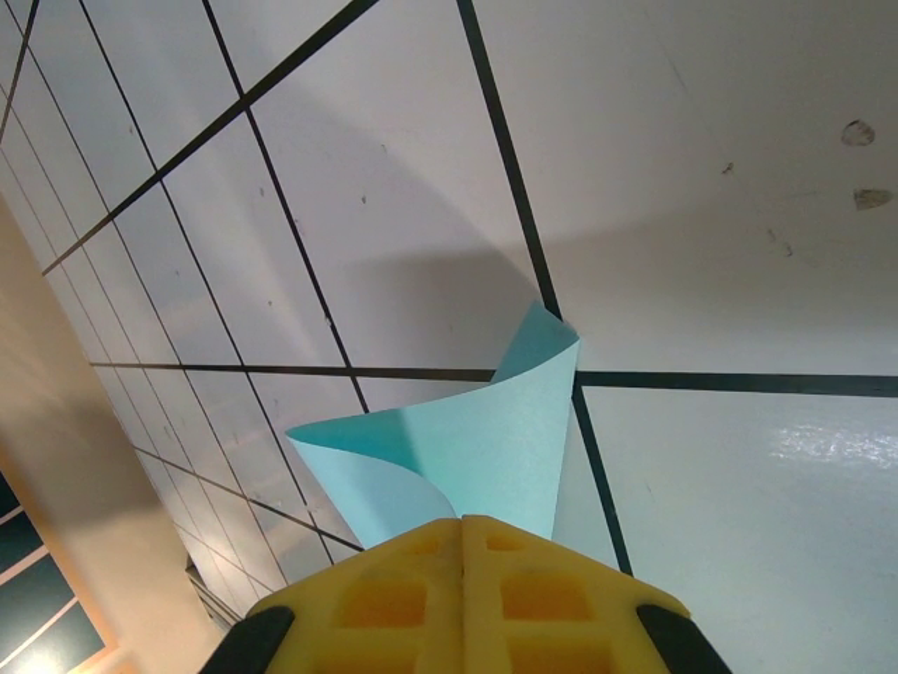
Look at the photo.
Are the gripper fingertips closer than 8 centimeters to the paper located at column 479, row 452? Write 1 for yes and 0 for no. 1
